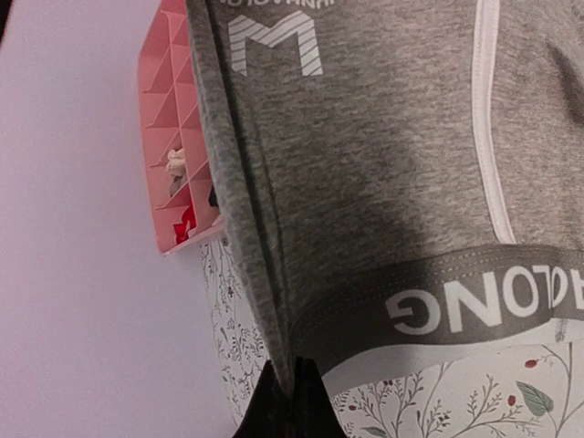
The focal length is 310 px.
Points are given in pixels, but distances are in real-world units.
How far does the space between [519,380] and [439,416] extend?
0.241 feet

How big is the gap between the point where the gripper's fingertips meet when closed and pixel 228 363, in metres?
0.422

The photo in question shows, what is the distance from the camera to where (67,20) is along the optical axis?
327 millimetres

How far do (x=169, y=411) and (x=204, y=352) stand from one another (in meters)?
0.125

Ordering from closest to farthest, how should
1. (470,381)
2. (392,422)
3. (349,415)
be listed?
(470,381) < (392,422) < (349,415)

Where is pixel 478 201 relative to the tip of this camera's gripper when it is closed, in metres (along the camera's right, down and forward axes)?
(0.077, -0.057, 0.018)

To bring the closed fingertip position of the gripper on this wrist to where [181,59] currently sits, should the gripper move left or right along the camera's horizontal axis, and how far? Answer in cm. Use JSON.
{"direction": "left", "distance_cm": 12.5}

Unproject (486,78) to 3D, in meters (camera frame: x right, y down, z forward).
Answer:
(0.084, -0.058, 0.106)

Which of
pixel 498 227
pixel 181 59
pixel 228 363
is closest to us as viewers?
pixel 498 227

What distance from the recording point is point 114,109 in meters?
0.391

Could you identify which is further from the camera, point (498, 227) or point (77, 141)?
point (77, 141)

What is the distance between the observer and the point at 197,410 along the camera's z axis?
1.499 ft

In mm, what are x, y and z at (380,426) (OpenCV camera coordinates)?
(81, 190, 227)

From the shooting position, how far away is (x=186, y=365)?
452 mm

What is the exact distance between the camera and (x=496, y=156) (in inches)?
4.32

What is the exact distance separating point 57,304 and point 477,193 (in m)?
0.474

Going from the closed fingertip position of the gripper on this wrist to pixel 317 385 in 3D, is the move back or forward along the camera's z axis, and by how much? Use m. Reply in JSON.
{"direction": "back", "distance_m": 0.018}

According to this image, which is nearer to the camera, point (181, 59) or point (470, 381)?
point (470, 381)

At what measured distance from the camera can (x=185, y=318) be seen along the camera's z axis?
45.7 cm

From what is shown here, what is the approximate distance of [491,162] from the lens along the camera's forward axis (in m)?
0.110

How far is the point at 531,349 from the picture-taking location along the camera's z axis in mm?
132

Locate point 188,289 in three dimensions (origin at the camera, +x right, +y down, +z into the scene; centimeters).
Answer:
(-15.9, 11.8, 46.2)

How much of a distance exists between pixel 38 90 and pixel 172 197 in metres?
0.266

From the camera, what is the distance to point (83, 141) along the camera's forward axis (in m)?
0.364

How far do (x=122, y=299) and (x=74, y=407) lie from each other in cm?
19.8

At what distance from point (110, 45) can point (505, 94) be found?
1.657 feet
